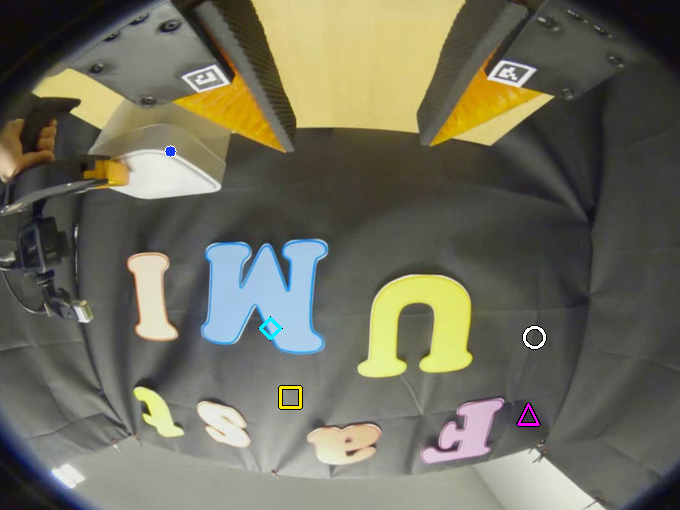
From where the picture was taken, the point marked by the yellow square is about 800 mm away.
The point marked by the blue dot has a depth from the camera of 323 mm.
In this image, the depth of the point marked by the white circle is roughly 722 mm.
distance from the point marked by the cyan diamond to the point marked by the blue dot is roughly 636 mm
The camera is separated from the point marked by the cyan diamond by 788 mm.
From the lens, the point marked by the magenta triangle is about 716 mm away.
